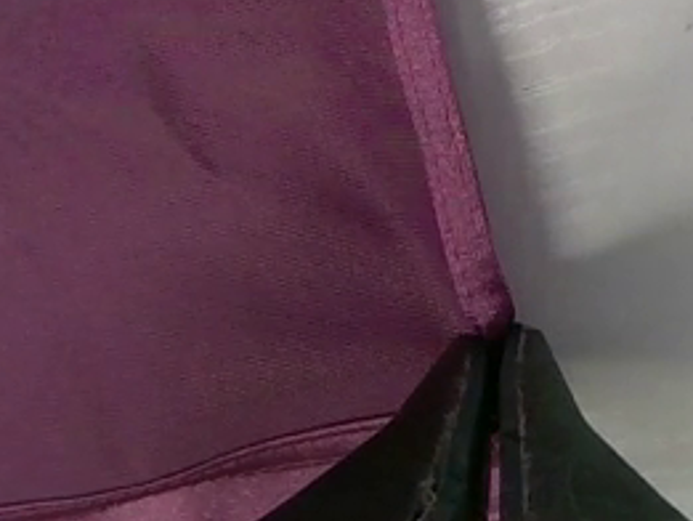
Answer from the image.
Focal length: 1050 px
- point (203, 352) distance from viewpoint: 17.2 centimetres
- real distance point (203, 352) to point (67, 413): 2.9 centimetres
- depth of point (675, 317): 14.5 centimetres
- point (596, 397) z-depth: 15.5 centimetres
- point (574, 221) range from camera: 14.4 centimetres
